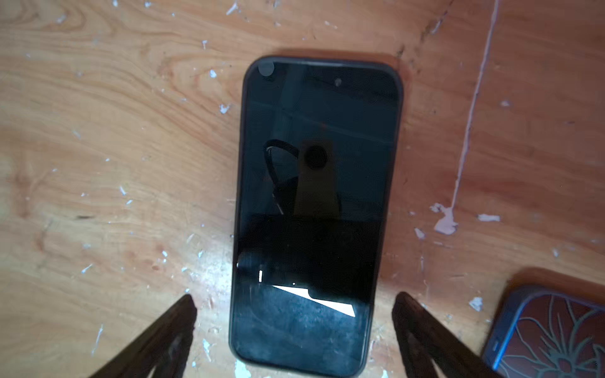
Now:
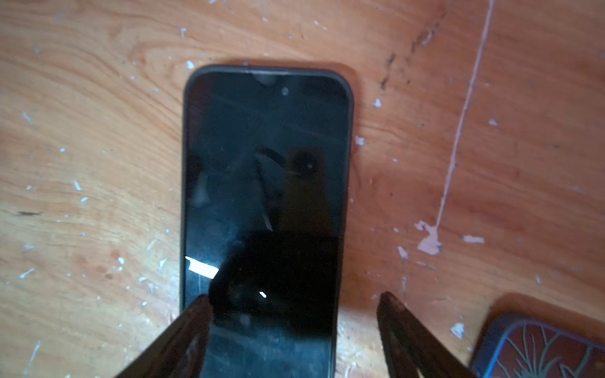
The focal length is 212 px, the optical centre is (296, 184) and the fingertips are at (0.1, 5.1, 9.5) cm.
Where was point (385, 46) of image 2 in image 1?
[394, 39]
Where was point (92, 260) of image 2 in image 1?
[140, 254]
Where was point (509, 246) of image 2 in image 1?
[525, 222]
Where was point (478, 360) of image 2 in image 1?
[497, 330]
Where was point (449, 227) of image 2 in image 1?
[464, 207]
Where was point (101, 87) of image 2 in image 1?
[136, 101]
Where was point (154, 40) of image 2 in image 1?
[179, 54]
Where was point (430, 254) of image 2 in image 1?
[447, 234]
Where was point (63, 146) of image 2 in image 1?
[108, 156]
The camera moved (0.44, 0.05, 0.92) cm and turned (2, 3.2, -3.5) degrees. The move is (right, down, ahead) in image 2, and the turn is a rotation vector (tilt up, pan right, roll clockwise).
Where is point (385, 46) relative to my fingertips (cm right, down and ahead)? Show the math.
Same point in image 1: (394, 39)
Lens distortion: small
Corrected for the turn = (394, 39) rotated by (-2, -3.2, 3.5) degrees = (386, 59)
Parallax in y = 59 - 46 = 13 px
Pixels from centre = 59 - 184 = -125 px
Depth = (focal length × move down - pixels from centre × move ahead) / parallax = (212 × 0.05 - (-125) × 0.92) / 13 = (10.6 - (-115)) / 13 = 125.6 / 13 = 9.7 cm
Right of the camera ≈ 4.1 cm
Down from the camera ≈ -5.9 cm
From the fingertips = (right, down, depth) - fingertips = (4.1, -5.9, 9.7) - (0.1, 5.1, 9.5) = (4.0, -11.0, 0.2) cm
Between the fingers? no
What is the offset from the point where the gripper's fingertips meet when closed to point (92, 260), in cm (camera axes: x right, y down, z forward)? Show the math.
Same point in image 1: (140, 254)
Lens distortion: small
Corrected for the turn = (140, 254) rotated by (-2, -3.2, 3.5) degrees = (114, 255)
Parallax in x = 114 - 92 = 22 px
Pixels from centre = 114 - 296 = -182 px
Depth = (focal length × move right - pixels from centre × move ahead) / parallax = (212 × 0.44 - (-182) × 0.92) / 22 = (93.28 - (-167.44)) / 22 = 260.72 / 22 = 11.9 cm
Right of the camera ≈ -11.5 cm
Down from the camera ≈ 4.0 cm
From the fingertips = (right, down, depth) - fingertips = (-11.5, 4.0, 11.9) - (0.1, 5.1, 9.5) = (-11.6, -1.1, 2.4) cm
Between the fingers? no
